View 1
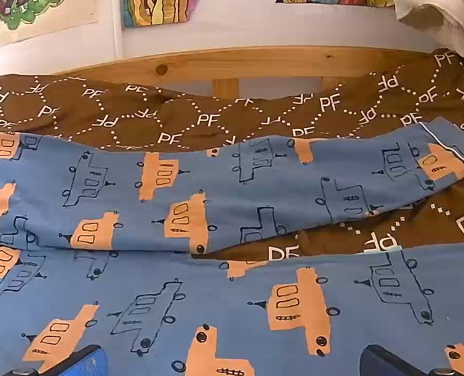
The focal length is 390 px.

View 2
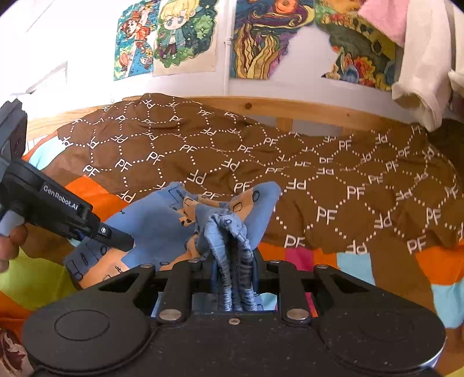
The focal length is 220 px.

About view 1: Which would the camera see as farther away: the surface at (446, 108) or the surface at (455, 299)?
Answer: surface at (446, 108)
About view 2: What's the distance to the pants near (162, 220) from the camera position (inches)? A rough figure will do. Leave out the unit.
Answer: 9
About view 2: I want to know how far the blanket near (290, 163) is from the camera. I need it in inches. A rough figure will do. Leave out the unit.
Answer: 18
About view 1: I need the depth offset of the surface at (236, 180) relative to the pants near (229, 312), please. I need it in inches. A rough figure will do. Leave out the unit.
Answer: 6
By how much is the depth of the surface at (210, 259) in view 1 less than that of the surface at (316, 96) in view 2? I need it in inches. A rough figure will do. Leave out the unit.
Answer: 9
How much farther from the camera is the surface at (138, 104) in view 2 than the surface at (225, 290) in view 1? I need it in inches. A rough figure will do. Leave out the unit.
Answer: 8
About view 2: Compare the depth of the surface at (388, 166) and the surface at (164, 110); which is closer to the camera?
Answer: surface at (388, 166)
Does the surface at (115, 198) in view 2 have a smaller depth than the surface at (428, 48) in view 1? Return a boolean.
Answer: true
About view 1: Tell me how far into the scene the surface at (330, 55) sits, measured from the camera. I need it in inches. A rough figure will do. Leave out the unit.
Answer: 25
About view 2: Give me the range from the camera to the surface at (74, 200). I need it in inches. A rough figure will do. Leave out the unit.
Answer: 5
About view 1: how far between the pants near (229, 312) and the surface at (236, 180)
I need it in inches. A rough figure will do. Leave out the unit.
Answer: 7
